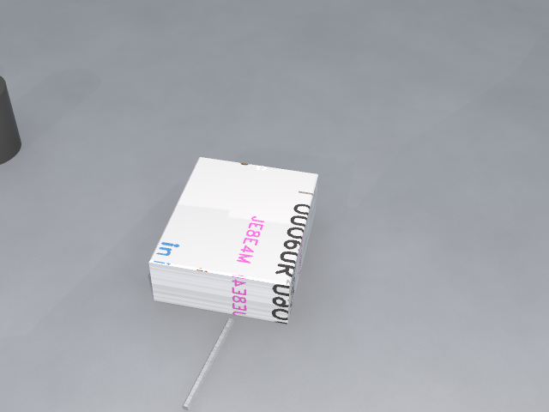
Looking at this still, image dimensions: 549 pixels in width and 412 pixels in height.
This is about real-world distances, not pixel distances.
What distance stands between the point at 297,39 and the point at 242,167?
0.214 m

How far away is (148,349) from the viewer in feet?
1.107

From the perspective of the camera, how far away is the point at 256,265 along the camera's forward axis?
0.340 metres

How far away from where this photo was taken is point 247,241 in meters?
0.353

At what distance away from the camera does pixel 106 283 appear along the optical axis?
36.9 centimetres

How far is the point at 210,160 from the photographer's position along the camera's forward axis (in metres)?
0.402

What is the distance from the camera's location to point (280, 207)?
37.3 centimetres

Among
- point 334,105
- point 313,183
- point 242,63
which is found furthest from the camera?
point 242,63

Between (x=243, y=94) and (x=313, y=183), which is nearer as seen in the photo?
(x=313, y=183)

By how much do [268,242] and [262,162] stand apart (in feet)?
0.354

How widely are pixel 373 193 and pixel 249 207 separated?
9.4 cm

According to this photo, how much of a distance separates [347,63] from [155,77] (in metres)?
0.148

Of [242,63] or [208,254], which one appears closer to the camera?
[208,254]

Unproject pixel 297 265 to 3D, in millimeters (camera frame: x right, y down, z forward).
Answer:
(11, 30, 354)

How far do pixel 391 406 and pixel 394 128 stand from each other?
22.1cm

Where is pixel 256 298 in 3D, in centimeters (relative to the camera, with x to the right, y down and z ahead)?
(-0.9, 4.5, 34.2)

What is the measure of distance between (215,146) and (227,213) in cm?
10.4

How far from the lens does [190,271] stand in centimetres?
34.0

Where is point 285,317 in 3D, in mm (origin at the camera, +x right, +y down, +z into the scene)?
(5, 55, 347)

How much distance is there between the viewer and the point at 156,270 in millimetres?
344

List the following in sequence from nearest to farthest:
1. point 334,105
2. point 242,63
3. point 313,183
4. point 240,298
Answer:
point 240,298
point 313,183
point 334,105
point 242,63

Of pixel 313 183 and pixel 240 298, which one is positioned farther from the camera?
pixel 313 183

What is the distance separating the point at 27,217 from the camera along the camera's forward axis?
406mm
